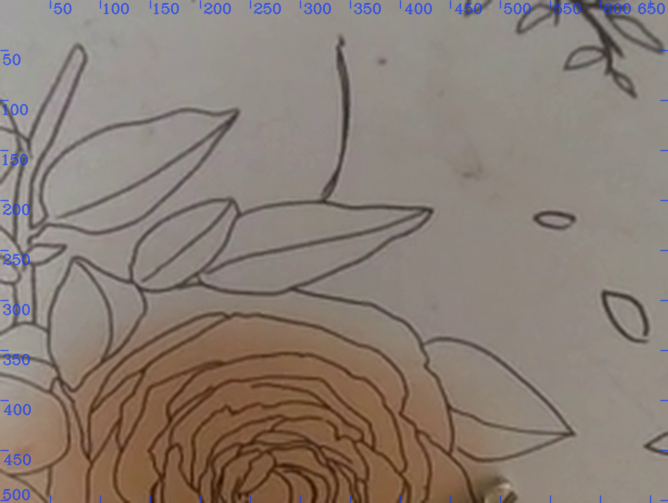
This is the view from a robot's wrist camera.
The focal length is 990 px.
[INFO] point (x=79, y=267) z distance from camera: 0.083 metres.
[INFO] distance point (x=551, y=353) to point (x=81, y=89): 0.045 metres.
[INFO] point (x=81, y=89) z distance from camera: 0.077 metres.
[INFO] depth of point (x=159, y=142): 0.079 metres.
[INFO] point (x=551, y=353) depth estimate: 0.086 metres.
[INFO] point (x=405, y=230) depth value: 0.082 metres.
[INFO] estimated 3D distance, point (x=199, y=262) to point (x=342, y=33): 0.022 metres.
